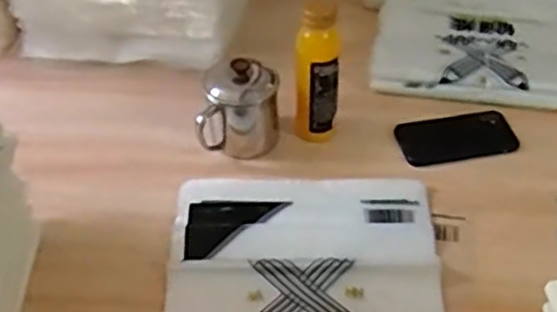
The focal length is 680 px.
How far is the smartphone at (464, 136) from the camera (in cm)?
87.1
